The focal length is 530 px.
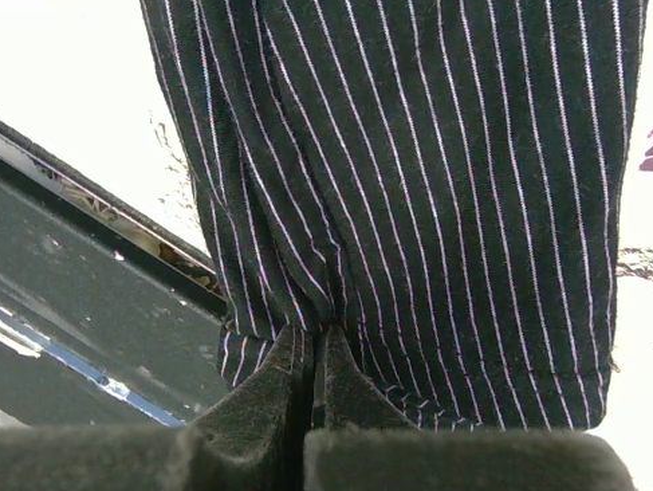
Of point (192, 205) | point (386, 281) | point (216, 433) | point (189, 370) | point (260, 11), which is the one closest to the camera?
point (216, 433)

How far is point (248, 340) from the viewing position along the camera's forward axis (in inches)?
5.71

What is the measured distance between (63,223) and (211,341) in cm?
6.1

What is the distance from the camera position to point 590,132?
0.097m

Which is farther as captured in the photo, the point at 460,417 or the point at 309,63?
the point at 460,417

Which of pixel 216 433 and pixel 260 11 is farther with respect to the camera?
pixel 260 11

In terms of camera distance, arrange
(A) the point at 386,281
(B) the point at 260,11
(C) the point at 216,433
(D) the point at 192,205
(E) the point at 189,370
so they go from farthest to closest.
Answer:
(E) the point at 189,370 → (D) the point at 192,205 → (A) the point at 386,281 → (B) the point at 260,11 → (C) the point at 216,433

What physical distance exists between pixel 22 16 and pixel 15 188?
57 millimetres

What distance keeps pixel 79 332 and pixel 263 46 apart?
0.138 metres

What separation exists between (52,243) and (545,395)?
6.21 inches

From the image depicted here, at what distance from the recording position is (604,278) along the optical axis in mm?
112

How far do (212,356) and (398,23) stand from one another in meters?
0.127

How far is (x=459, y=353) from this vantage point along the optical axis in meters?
0.126

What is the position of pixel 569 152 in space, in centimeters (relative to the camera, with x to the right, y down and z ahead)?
(4.6, -1.8, 10.0)

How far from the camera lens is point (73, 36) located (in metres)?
0.133

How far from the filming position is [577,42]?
3.57 inches

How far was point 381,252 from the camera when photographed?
121 millimetres

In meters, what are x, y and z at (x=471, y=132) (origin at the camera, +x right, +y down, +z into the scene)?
(0.028, -0.022, 0.103)

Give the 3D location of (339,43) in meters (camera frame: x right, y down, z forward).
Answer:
(0.003, -0.038, 0.101)

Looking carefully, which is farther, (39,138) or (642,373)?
(39,138)

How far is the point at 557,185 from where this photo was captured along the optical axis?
10.3 cm

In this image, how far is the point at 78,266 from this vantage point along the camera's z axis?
17.8cm
